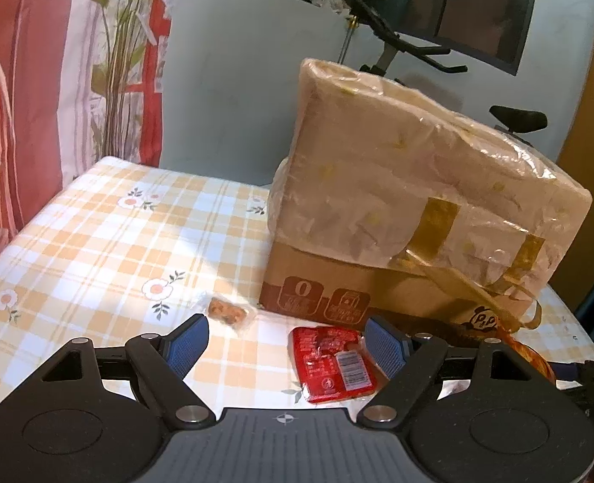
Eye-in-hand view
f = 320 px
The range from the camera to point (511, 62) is 41 inches.
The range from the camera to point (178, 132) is 42 inches.
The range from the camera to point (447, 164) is 8 inches.
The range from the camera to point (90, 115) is 17 inches.
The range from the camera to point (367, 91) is 7 inches.
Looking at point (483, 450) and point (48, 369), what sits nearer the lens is point (483, 450).
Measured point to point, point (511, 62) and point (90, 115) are 63 inches apart.
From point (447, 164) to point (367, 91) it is 3 inches.
